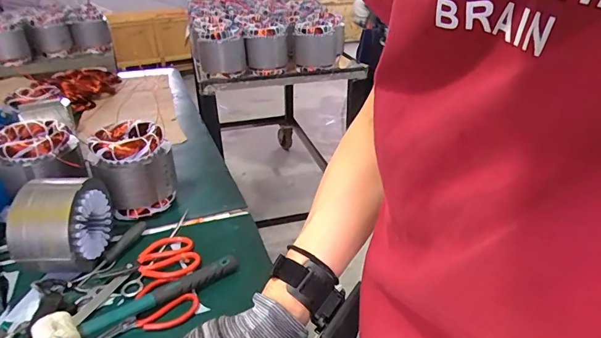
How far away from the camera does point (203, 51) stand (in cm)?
129.1

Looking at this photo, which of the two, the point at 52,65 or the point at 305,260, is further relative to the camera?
the point at 52,65

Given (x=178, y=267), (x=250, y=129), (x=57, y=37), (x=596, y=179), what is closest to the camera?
(x=596, y=179)

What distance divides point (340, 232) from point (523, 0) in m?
0.259

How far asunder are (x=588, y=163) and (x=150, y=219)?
0.752 meters

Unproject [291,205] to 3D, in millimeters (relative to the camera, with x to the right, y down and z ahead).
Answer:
(-50, 205, 2244)

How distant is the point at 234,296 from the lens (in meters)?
0.690

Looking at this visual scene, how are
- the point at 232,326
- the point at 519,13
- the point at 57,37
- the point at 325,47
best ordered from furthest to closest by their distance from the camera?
the point at 57,37
the point at 325,47
the point at 232,326
the point at 519,13

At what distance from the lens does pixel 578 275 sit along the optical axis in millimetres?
131

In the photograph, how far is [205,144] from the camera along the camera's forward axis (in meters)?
1.097

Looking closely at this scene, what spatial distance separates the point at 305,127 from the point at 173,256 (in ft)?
6.959

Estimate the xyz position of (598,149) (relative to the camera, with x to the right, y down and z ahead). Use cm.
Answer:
(8.9, -0.6, 12.1)

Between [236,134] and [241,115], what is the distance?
0.140 m

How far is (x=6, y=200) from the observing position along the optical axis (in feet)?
2.548

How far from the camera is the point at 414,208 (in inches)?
9.21

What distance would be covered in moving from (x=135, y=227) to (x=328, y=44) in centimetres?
97.1

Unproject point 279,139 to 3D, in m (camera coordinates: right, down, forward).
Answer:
(-0.127, -0.180, 2.466)

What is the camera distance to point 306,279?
0.359 meters

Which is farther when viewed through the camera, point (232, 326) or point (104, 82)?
point (104, 82)

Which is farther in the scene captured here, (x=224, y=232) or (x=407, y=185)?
(x=224, y=232)

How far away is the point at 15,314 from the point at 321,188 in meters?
0.518

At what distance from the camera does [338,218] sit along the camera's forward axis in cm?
38.2

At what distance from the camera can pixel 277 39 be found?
1.337m
